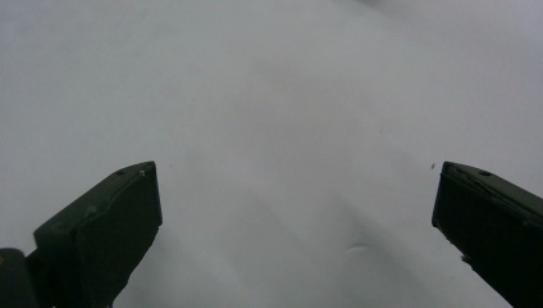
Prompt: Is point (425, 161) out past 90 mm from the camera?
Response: yes

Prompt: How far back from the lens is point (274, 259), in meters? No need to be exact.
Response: Point (274, 259) sits about 0.12 m away.

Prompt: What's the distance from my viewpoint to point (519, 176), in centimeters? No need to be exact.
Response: It's 14 cm away.

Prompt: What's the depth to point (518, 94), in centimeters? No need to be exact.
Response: Depth: 16 cm.

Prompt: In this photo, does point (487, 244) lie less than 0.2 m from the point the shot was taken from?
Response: yes

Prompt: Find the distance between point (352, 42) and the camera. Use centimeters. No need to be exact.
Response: I'd estimate 18 cm.

